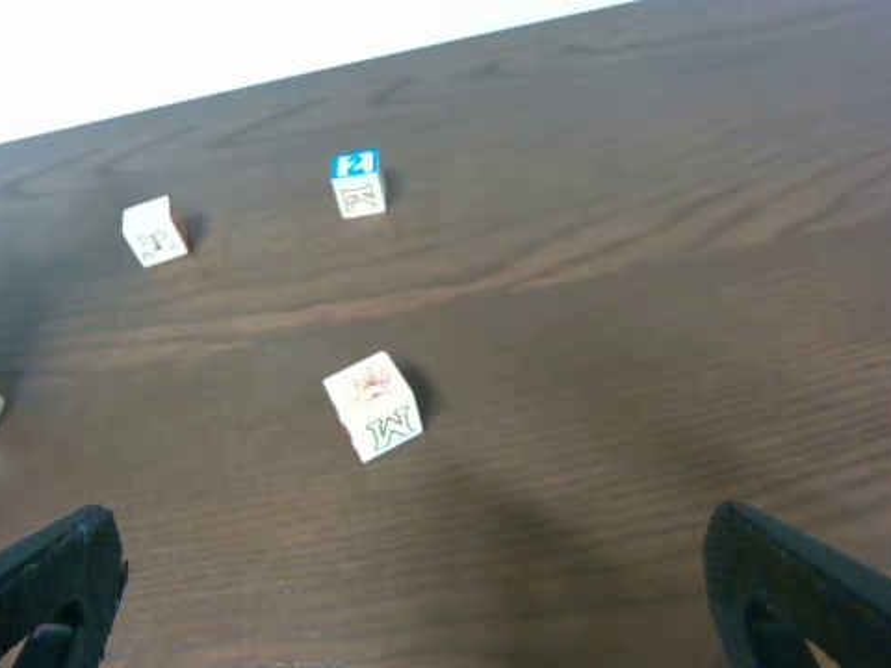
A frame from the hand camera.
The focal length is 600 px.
Query: Suppose a grasp at the current spot misses the white block at [153, 232]. Seen from the camera, which side of the white block at [153, 232] did the empty grasp land on, right or left? Return JSON.
Result: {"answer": "right"}
Query: Shove the white cube at [359, 184] away from the white block at [153, 232]: does it go left or right in this picture? Return JSON.
Result: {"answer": "right"}
